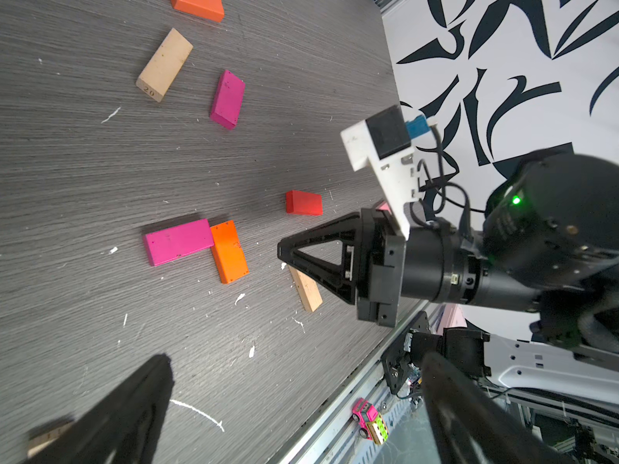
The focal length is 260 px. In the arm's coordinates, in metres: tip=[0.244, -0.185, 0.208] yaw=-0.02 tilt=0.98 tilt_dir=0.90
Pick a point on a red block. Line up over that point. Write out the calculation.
Red block: at (302, 202)
Going straight down, the gripper lands at: (149, 326)
Error right in the image ~ 0.178 m
Error up in the image ~ 0.146 m
Image right, in the arm's axes = (cos(yaw), sin(yaw)) = (cos(-0.02), sin(-0.02)) = (1.000, -0.020)
Image up, in the arm's axes = (-sin(yaw), cos(yaw)) = (0.020, 1.000)
Move = error right * image right + error up * image up = 0.178 * (1.000, -0.020) + 0.146 * (0.020, 1.000) = (0.181, 0.142) m
New position = tip + move = (0.244, -0.185) + (0.181, 0.142) = (0.425, -0.043) m
Length of the move = sqrt(0.181**2 + 0.142**2) = 0.230 m
Lined up already (within 0.02 m)? 0.230 >= 0.02, so no
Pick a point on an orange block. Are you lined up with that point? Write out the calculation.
Orange block: at (227, 252)
Going straight down, the gripper lands at: (149, 326)
Error right in the image ~ 0.065 m
Error up in the image ~ 0.066 m
Image right, in the arm's axes = (cos(yaw), sin(yaw)) = (cos(-0.02), sin(-0.02)) = (1.000, -0.020)
Image up, in the arm's axes = (-sin(yaw), cos(yaw)) = (0.020, 1.000)
Move = error right * image right + error up * image up = 0.065 * (1.000, -0.020) + 0.066 * (0.020, 1.000) = (0.066, 0.065) m
New position = tip + move = (0.244, -0.185) + (0.066, 0.065) = (0.310, -0.120) m
Length of the move = sqrt(0.066**2 + 0.065**2) = 0.093 m
Lined up (within 0.02 m)? 0.093 >= 0.02, so no
